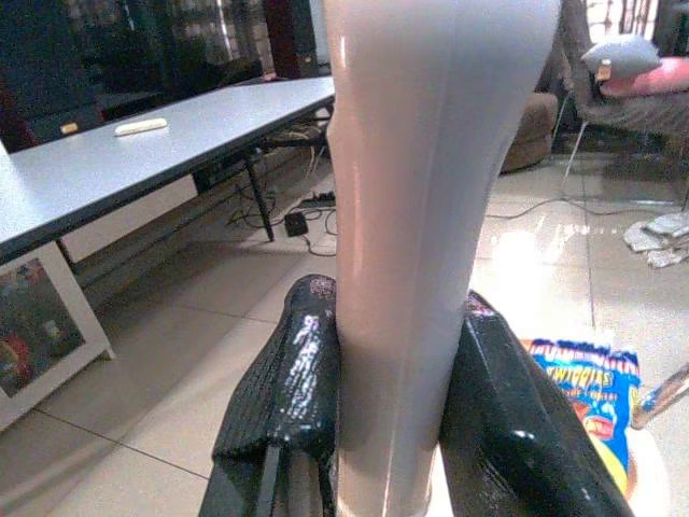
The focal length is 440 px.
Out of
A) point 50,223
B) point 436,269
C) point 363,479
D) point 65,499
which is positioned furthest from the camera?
point 65,499

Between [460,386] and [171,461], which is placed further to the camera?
[171,461]

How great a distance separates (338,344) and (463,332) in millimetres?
23

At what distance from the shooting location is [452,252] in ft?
0.20

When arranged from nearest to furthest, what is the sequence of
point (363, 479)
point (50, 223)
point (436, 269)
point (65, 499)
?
point (436, 269), point (363, 479), point (50, 223), point (65, 499)

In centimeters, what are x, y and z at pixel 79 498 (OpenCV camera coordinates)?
(-57.0, 50.1, 91.9)

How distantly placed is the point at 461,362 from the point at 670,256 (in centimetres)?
154.8

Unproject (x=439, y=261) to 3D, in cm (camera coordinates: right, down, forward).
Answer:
(1.2, 0.0, 6.0)

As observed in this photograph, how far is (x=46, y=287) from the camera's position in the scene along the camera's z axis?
116.7cm

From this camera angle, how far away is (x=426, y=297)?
6.2 centimetres

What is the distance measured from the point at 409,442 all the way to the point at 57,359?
1429 mm

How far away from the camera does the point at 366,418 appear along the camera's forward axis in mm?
76

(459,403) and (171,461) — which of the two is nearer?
(459,403)

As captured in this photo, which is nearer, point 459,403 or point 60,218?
point 459,403

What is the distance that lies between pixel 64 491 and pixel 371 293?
117.6 centimetres

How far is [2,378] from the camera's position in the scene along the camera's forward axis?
3.646ft

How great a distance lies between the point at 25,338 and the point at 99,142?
57.3cm

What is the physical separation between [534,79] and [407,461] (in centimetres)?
7.0

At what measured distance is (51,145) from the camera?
108.6cm

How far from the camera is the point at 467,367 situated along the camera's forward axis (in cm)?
7.4

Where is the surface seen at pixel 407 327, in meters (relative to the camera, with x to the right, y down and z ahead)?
(0.009, 0.010, 0.065)

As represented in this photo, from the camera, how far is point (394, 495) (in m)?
0.09

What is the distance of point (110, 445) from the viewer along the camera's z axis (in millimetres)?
1021
